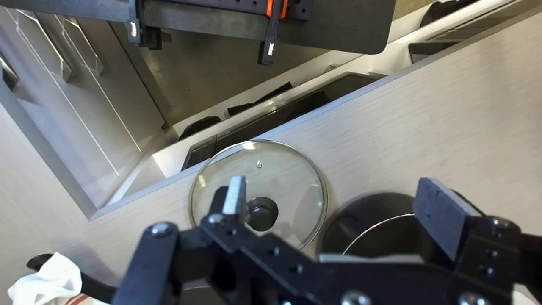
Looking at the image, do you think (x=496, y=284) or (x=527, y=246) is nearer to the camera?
(x=496, y=284)

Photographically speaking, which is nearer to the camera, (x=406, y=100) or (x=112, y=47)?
(x=406, y=100)

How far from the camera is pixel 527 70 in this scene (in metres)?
0.543

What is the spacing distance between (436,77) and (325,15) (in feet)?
0.711

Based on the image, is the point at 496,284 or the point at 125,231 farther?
the point at 125,231

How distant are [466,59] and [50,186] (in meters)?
0.738

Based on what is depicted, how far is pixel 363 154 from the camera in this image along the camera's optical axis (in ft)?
1.828

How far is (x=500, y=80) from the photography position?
1.785ft

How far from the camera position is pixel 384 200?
1.798 feet

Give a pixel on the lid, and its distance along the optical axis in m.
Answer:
[291, 182], 0.553 m

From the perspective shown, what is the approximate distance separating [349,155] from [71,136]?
0.579m

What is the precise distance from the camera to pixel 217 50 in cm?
136.6

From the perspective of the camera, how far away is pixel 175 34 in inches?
52.55

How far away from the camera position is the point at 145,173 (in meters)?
0.816

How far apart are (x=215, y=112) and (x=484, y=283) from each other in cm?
133.0

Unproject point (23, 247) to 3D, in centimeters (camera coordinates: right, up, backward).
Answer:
(-44.1, -16.7, -55.2)

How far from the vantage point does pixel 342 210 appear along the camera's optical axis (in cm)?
58.5

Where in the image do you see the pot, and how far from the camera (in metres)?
(368, 215), 0.518 metres

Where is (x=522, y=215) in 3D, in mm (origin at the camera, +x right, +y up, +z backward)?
(517, -127, -641)
